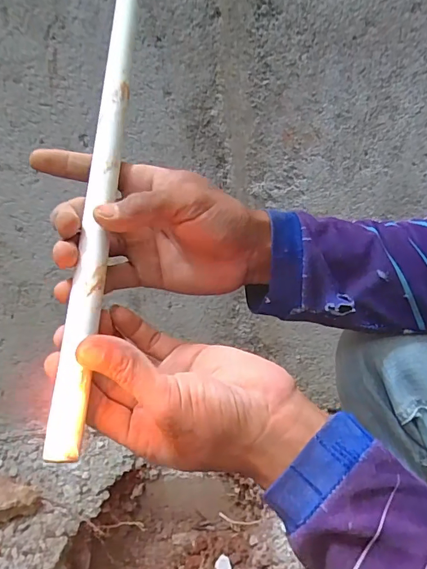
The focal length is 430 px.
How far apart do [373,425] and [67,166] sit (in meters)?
0.336

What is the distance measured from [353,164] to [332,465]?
575 millimetres

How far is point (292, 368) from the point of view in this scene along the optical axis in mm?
827

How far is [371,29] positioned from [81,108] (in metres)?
0.463

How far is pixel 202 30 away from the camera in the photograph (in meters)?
0.654

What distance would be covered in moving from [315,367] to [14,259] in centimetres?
58.3

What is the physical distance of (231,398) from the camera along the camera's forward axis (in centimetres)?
24.3

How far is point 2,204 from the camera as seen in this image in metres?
0.744

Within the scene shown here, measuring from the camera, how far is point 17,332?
0.815m

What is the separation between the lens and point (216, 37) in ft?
2.126

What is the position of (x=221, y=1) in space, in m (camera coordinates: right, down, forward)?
(0.012, -0.415, 0.630)

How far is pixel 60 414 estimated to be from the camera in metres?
0.247

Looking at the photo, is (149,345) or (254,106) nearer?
(149,345)

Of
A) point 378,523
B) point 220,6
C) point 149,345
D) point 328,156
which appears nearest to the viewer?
point 378,523

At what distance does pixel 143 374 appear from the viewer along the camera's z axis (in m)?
0.252

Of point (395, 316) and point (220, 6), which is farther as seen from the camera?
point (220, 6)

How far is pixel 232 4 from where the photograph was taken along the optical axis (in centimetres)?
63.3

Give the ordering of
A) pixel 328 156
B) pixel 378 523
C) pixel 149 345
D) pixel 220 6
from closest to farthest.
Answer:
pixel 378 523 < pixel 149 345 < pixel 220 6 < pixel 328 156

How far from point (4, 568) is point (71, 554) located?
0.321 ft

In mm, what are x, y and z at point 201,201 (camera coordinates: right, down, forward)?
(-8, -55, 286)

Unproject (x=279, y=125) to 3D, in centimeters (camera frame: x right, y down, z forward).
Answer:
(10.7, -25.7, 69.2)

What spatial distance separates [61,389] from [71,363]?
0.051ft

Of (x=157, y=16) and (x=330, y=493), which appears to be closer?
(x=330, y=493)
